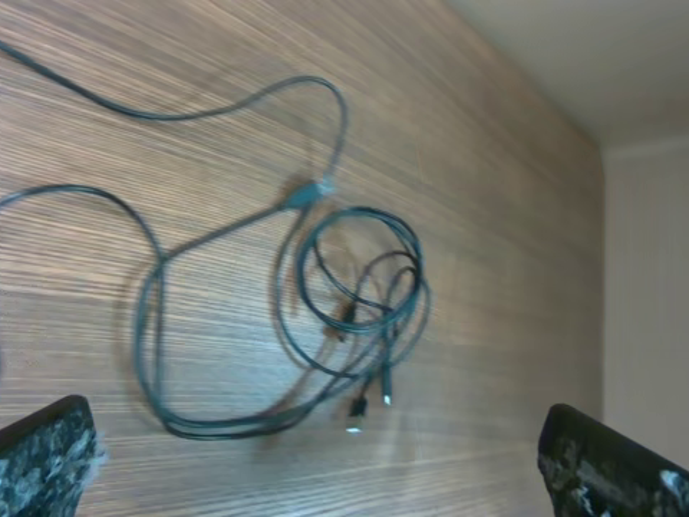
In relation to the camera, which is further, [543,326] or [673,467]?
[543,326]

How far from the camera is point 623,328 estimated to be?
82.7 centimetres

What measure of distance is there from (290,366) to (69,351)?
157 millimetres

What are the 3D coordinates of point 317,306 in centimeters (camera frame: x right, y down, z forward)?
(-2.2, 3.9, 38.2)

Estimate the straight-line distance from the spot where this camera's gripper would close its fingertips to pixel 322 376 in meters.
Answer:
0.292

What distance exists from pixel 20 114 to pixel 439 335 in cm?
40.6

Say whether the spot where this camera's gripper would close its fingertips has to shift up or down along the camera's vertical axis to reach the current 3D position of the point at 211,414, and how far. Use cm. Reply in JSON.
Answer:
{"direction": "down", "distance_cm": 7.2}

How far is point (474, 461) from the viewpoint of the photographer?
20.68 inches

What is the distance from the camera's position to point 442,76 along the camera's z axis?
0.528 metres

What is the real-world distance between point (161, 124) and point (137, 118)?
1.6cm

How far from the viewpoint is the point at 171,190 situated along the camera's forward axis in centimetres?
30.1

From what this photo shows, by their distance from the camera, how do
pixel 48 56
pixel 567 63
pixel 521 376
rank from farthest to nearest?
pixel 567 63 > pixel 521 376 > pixel 48 56

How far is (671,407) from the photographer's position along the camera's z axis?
0.762 metres

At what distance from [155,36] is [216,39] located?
0.046 metres

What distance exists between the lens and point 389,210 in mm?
451

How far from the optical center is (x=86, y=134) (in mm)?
267

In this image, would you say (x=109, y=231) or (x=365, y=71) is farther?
(x=365, y=71)

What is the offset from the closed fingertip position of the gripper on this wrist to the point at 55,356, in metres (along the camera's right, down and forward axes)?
(-0.155, 0.020, 0.153)

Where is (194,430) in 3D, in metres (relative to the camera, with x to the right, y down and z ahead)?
(-0.099, 0.113, 0.302)

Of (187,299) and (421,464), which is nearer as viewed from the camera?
(187,299)

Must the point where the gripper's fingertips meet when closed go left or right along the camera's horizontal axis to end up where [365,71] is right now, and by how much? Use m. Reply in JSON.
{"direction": "right", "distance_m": 0.024}

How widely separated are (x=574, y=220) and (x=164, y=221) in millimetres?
680

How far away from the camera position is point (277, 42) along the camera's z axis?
1.210 feet

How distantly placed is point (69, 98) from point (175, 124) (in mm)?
65

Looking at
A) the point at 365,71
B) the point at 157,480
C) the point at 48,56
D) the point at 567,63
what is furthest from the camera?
the point at 567,63

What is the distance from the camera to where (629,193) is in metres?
0.859

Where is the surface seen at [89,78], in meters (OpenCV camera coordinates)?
(-0.152, -0.108, 0.269)
